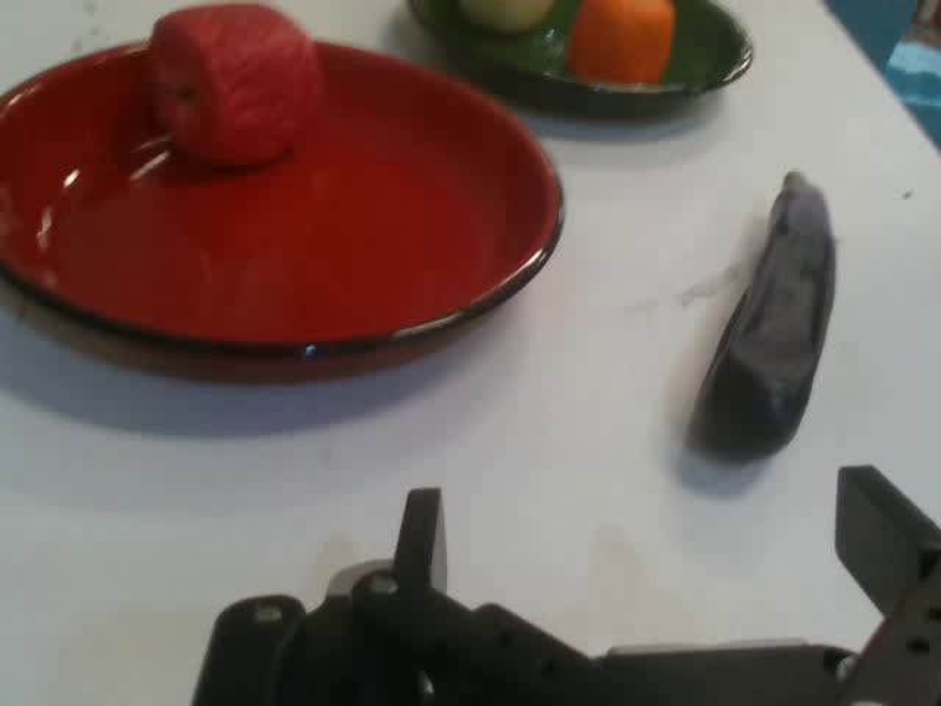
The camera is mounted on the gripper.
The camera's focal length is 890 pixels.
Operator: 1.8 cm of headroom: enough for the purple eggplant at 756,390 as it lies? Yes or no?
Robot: No
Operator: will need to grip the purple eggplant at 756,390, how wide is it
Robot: 3.6 cm
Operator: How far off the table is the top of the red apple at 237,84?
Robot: 6.8 cm
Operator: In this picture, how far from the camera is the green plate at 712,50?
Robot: 57.9 cm
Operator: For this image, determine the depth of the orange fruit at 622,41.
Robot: 53.9 cm
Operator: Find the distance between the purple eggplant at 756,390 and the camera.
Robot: 31.9 cm
